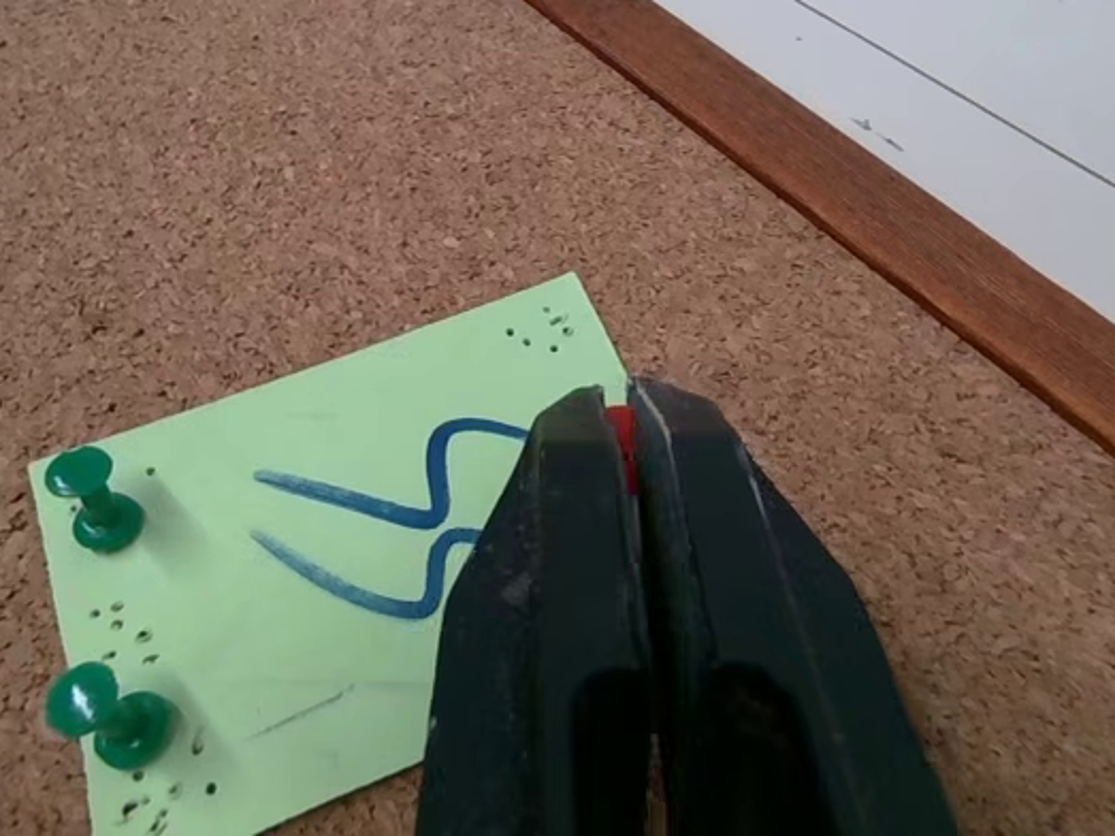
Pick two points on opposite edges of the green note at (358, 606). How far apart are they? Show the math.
True span ≈ 5.1 cm
Opposite edges: (279, 380), (414, 764)
Span in pixels = √((414 - 279)² + (764 - 380)²) = 407 px
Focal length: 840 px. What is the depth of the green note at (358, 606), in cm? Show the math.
Distance = focal length × true span / span in pixels = 840 × 5.1 / 407 = 10.5 cm
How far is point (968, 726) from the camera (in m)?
0.094
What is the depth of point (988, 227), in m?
0.153
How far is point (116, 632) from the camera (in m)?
0.095
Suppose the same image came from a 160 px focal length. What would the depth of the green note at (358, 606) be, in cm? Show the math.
Distance = focal length × true span / span in pixels = 160 × 5.1 / 407 = 2.0 cm
